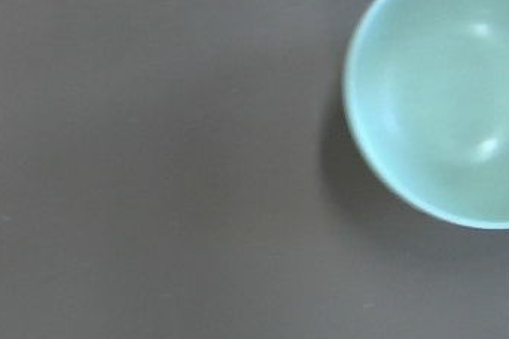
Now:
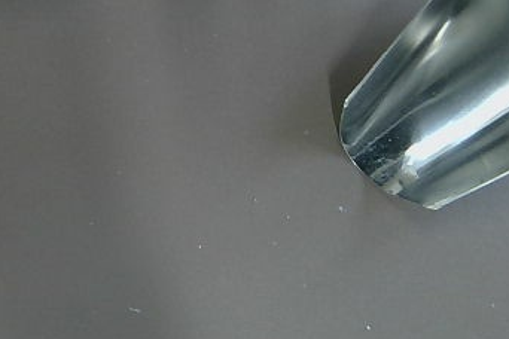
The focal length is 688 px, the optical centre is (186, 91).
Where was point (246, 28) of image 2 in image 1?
out of view
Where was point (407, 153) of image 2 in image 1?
out of view
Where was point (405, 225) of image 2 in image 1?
out of view
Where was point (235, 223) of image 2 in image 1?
out of view
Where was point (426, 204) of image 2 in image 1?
out of view
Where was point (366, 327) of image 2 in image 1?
out of view
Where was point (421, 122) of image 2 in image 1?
out of view
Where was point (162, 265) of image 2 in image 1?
out of view
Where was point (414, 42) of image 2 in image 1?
out of view
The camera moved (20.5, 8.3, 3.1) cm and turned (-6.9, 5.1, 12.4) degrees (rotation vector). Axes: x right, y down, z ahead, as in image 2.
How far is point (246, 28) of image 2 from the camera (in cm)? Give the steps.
Match in image 1: out of view, so can't triangulate
Estimated depth ≈ 35.4 cm
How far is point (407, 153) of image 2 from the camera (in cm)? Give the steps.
Match in image 1: out of view, so can't triangulate
Estimated depth ≈ 33.9 cm
